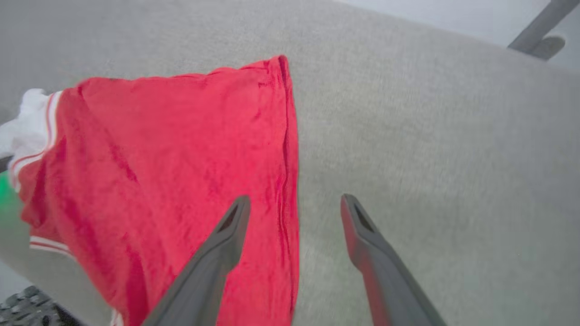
Between the spot at (299, 266) and the spot at (214, 104), the one that lies farther from the camera is the spot at (214, 104).
Measured point to point, the spot at (299, 266) and the spot at (342, 151) are 130 millimeters apart.
The z-distance from the camera to the spot at (138, 90) is 281 millimeters.
From where the picture was taken, the spot at (105, 110) is about 273 millimeters away.
In camera coordinates, the spot at (342, 151) has a depth of 246 millimeters.
Straight-line distance, the spot at (196, 110) to the spot at (105, 110): 122 millimeters.
